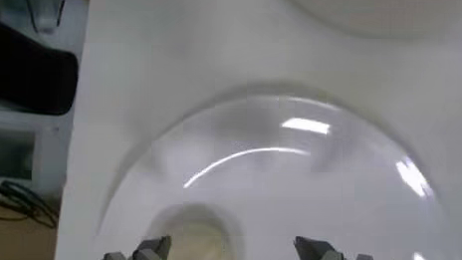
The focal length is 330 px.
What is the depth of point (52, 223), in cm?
99.4
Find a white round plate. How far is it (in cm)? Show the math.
Pixel: (273, 159)
Edge pixels: (133, 165), (452, 251)
Size in the image = √((452 - 133)² + (251 - 165)²) = 330 px
True size ≈ 30.2 cm
Depth = focal length × true size / size in the image = 330 × 30.2 / 330 = 30.2 cm
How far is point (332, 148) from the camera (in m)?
0.30
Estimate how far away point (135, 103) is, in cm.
31.8
